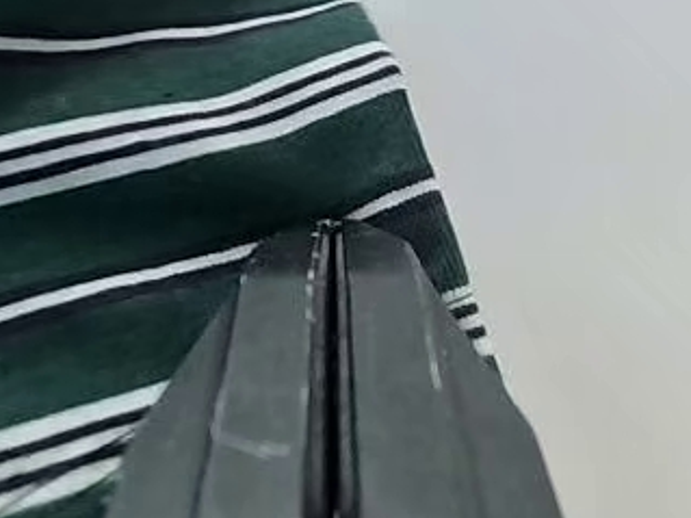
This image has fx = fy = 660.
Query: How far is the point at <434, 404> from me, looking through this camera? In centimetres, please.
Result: 6.2
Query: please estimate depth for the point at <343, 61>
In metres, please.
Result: 0.108
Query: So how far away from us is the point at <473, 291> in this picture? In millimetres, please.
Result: 101
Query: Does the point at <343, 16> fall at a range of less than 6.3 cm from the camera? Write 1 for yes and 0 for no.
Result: 0
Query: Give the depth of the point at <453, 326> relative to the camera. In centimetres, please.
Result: 6.9
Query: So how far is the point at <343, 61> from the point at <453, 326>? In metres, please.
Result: 0.057
